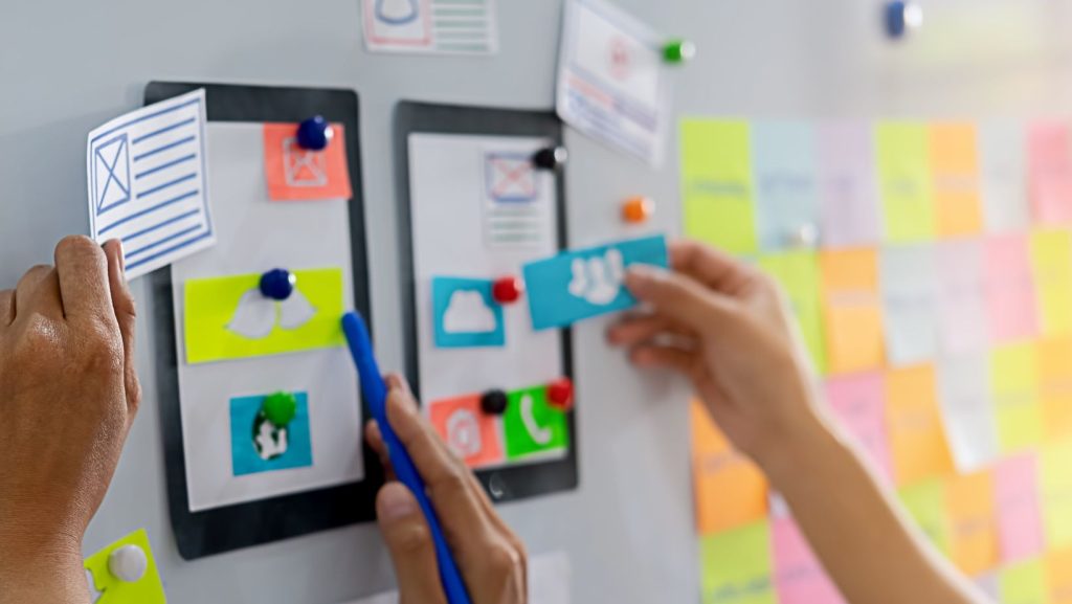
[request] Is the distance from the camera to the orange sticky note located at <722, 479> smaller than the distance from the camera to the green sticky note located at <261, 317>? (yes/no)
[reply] No.
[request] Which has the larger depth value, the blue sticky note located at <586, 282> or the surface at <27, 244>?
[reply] The blue sticky note located at <586, 282>.
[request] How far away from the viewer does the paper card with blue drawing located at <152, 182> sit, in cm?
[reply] Approx. 76.2 cm.
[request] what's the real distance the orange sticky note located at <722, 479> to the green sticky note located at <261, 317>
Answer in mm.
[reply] Approx. 345 mm.
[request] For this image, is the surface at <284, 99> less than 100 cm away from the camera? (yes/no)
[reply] Yes.
